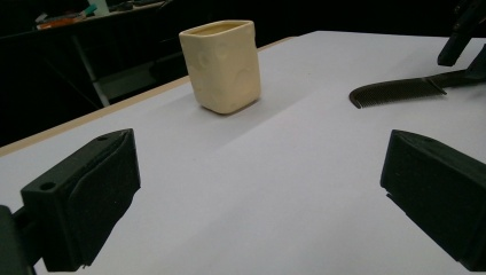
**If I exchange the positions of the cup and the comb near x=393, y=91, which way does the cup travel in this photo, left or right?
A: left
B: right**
B

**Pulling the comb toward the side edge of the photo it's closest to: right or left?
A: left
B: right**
B

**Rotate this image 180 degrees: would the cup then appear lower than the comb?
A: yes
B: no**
A

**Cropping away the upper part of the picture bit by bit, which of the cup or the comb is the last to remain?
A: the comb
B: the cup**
A

